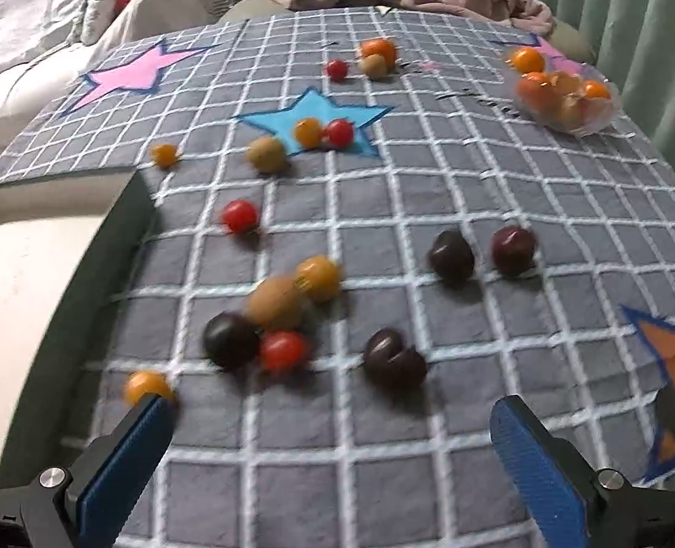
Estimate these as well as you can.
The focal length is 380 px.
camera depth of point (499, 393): 6 inches
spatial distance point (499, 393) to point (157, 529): 6 inches
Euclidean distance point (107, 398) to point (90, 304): 2 inches
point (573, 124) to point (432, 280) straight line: 9 inches
